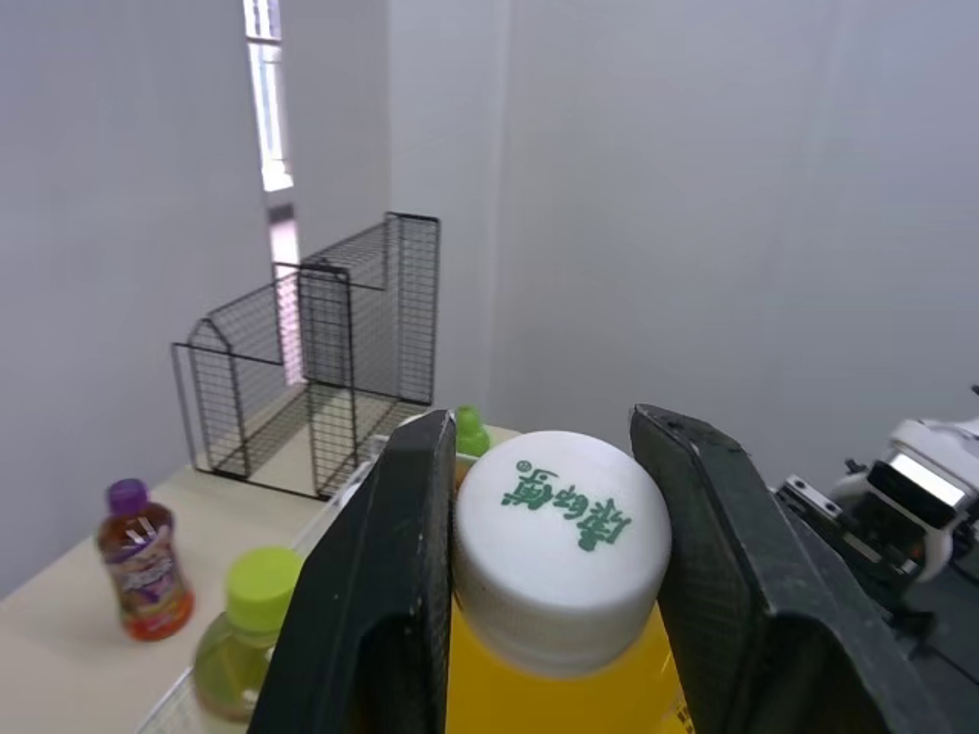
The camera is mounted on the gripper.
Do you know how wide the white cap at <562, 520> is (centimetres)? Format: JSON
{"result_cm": 2.7}
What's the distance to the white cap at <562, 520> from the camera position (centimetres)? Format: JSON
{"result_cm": 8.0}
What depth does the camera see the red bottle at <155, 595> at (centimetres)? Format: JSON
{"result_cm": 51.5}
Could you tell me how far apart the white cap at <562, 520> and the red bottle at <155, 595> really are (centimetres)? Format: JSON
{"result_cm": 55.9}
